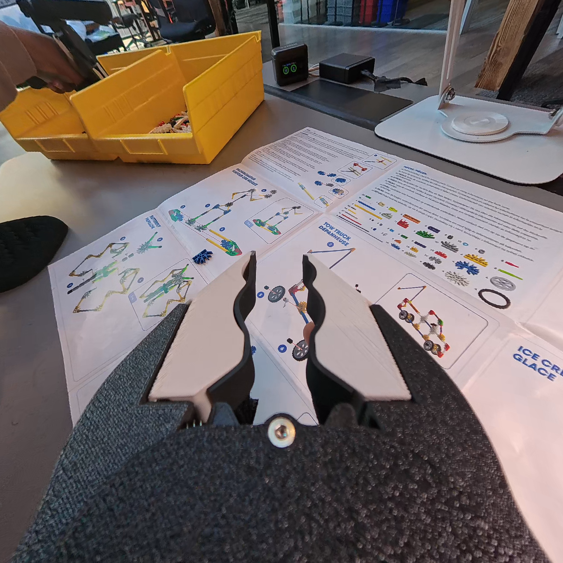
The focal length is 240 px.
From the camera, how far is the surface at x=396, y=201? Tell me briefly. 10.4 inches or so.
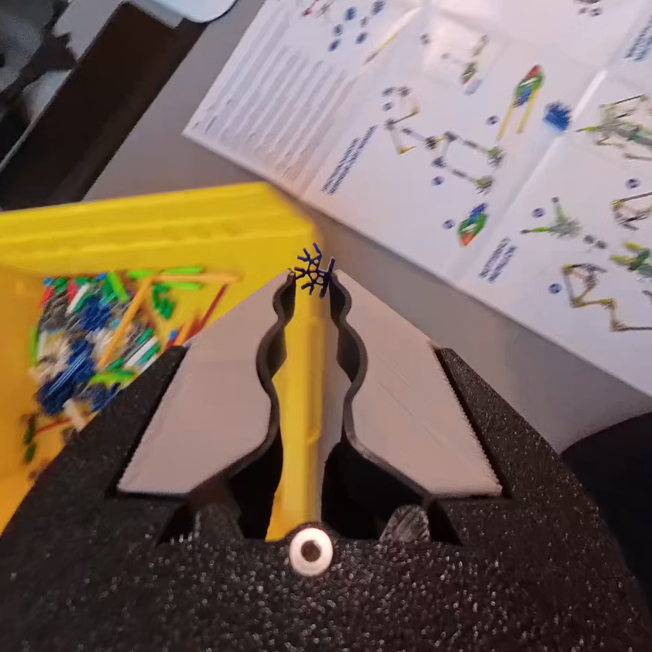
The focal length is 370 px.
From the camera, how far is the surface at x=61, y=267? Tell me briefly. 12.8 inches or so.
